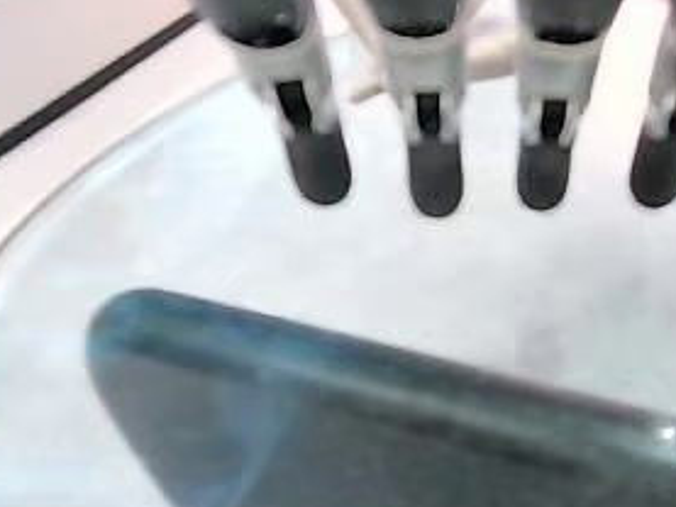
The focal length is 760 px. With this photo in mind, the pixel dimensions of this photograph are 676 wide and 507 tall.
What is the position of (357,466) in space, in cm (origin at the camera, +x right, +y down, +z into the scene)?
(0.6, 7.5, 26.6)

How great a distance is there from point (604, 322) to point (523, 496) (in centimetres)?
9.3

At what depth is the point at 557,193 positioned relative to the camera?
187mm

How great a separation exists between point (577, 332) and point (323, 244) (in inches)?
5.38

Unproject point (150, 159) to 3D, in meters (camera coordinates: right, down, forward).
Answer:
(-0.101, -0.049, 0.473)

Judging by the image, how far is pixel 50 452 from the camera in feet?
1.026

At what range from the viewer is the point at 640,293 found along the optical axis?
0.303 m

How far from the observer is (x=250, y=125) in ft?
1.569

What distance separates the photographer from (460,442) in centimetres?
25.3

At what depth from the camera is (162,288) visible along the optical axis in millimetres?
380

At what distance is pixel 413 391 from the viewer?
26.8 cm

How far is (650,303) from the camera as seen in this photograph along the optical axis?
0.297m

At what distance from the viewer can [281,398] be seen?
0.299m

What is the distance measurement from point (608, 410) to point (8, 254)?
0.311m

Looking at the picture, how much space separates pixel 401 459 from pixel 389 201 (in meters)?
0.167

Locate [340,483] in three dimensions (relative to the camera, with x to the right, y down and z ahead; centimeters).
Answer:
(0.0, 8.0, 26.3)
